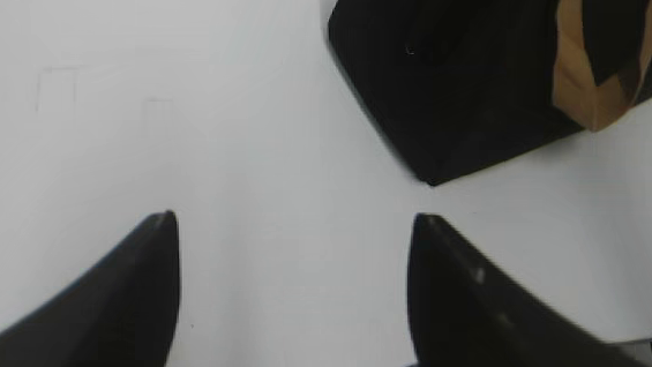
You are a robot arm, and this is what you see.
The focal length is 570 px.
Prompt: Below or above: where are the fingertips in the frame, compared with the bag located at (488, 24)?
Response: Below.

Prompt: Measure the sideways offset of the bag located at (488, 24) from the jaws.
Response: Right by 11.2 cm.

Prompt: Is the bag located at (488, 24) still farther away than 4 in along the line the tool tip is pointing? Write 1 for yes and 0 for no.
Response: 1

